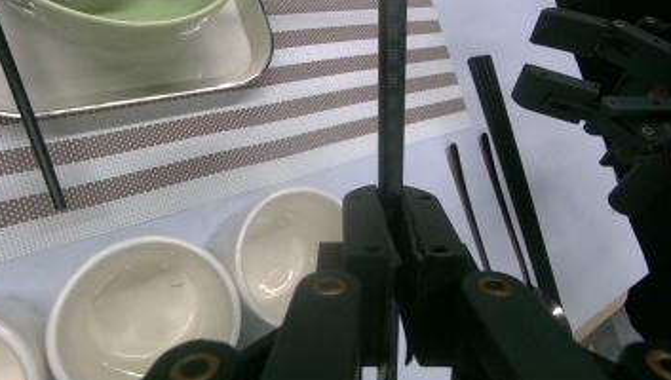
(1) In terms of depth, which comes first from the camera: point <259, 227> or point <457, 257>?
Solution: Point <457, 257>.
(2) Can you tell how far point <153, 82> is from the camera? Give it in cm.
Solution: 22.2 centimeters.
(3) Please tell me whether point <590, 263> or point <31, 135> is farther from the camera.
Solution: Point <590, 263>.
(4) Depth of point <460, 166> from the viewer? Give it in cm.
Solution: 32.5 centimeters.
